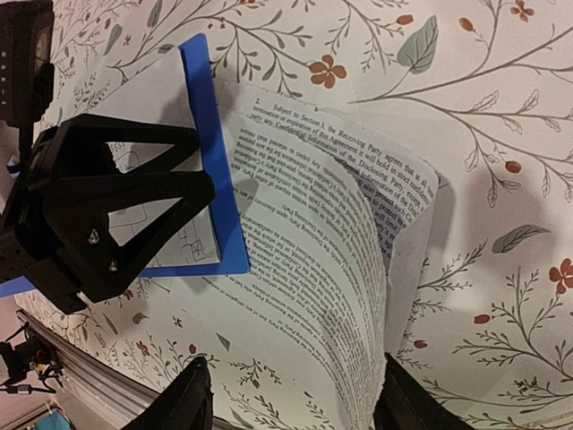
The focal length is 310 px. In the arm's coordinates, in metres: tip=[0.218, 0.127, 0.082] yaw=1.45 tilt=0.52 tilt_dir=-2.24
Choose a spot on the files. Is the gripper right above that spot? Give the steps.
Files: at (295, 260)
Spot straight below the gripper: (348, 293)
Error right in the picture ≈ -0.033 m
Error up in the picture ≈ 0.013 m
Picture right, in the arm's axes = (cos(yaw), sin(yaw)) = (cos(1.45), sin(1.45)) = (0.121, 0.993)
Picture up, in the arm's axes = (-sin(yaw), cos(yaw)) = (-0.993, 0.121)
Move = error right * picture right + error up * picture up = -0.033 * (0.121, 0.993) + 0.013 * (-0.993, 0.121) = (-0.017, -0.031) m
New position = tip + move = (0.218, 0.127) + (-0.017, -0.031) = (0.201, 0.096) m
Distance to move = sqrt((-0.017)^2 + (-0.031)^2) = 0.035 m
Lined up (within 0.02 m)? 0.035 >= 0.02, so no
